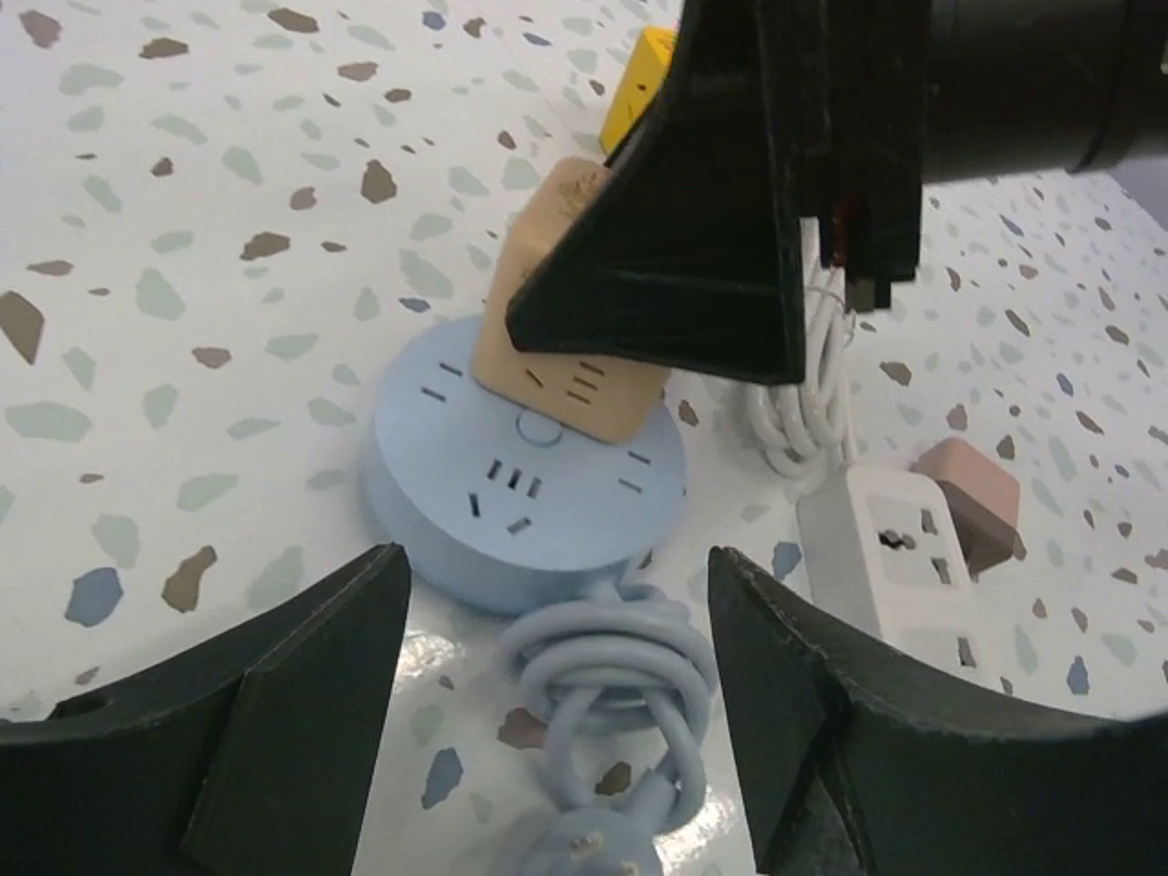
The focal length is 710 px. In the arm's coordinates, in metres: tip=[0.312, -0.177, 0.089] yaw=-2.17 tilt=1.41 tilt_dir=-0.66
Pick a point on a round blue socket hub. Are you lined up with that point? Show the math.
Round blue socket hub: at (531, 482)
Spot straight below the gripper: (493, 641)
Error right in the picture ≈ 0.005 m
Error up in the picture ≈ 0.041 m
Picture right, in the arm's axes = (cos(yaw), sin(yaw)) = (cos(-2.17), sin(-2.17)) = (-0.564, -0.826)
Picture up, in the arm's axes = (-sin(yaw), cos(yaw)) = (0.826, -0.564)
Move = error right · picture right + error up · picture up = 0.005 · (-0.564, -0.826) + 0.041 · (0.826, -0.564) = (0.031, -0.027) m
New position = tip + move = (0.312, -0.177) + (0.031, -0.027) = (0.343, -0.204) m
Length of the move = √(0.031² + (-0.027)²) = 0.041 m
Lined up (within 0.02 m)? 0.041 ≥ 0.02, so no
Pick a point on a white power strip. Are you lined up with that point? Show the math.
White power strip: at (895, 550)
Spot straight below the gripper: (493, 641)
Error right in the picture ≈ 0.145 m
Error up in the picture ≈ 0.045 m
Picture right, in the arm's axes = (cos(yaw), sin(yaw)) = (cos(-2.17), sin(-2.17)) = (-0.564, -0.826)
Picture up, in the arm's axes = (-sin(yaw), cos(yaw)) = (0.826, -0.564)
Move = error right · picture right + error up · picture up = 0.145 · (-0.564, -0.826) + 0.045 · (0.826, -0.564) = (-0.045, -0.145) m
New position = tip + move = (0.312, -0.177) + (-0.045, -0.145) = (0.267, -0.322) m
Length of the move = √((-0.045)² + (-0.145)²) = 0.152 m
Lined up (within 0.02 m)? 0.152 ≥ 0.02, so no
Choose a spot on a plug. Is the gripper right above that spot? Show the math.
Plug: at (968, 502)
Spot straight below the gripper: (493, 641)
Error right in the picture ≈ 0.192 m
Error up in the picture ≈ 0.075 m
Picture right, in the arm's axes = (cos(yaw), sin(yaw)) = (cos(-2.17), sin(-2.17)) = (-0.564, -0.826)
Picture up, in the arm's axes = (-sin(yaw), cos(yaw)) = (0.826, -0.564)
Move = error right · picture right + error up · picture up = 0.192 · (-0.564, -0.826) + 0.075 · (0.826, -0.564) = (-0.046, -0.201) m
New position = tip + move = (0.312, -0.177) + (-0.046, -0.201) = (0.266, -0.378) m
Length of the move = √((-0.046)² + (-0.201)²) = 0.206 m
Lined up (within 0.02 m)? 0.206 ≥ 0.02, so no
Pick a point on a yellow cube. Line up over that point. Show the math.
Yellow cube: at (639, 83)
Spot straight below the gripper: (493, 641)
Error right in the picture ≈ 0.045 m
Error up in the picture ≈ 0.253 m
Picture right, in the arm's axes = (cos(yaw), sin(yaw)) = (cos(-2.17), sin(-2.17)) = (-0.564, -0.826)
Picture up, in the arm's axes = (-sin(yaw), cos(yaw)) = (0.826, -0.564)
Move = error right · picture right + error up · picture up = 0.045 · (-0.564, -0.826) + 0.253 · (0.826, -0.564) = (0.184, -0.180) m
New position = tip + move = (0.312, -0.177) + (0.184, -0.180) = (0.496, -0.357) m
Length of the move = √(0.184² + (-0.180)²) = 0.257 m
Lined up already (within 0.02 m)? 0.257 ≥ 0.02, so no
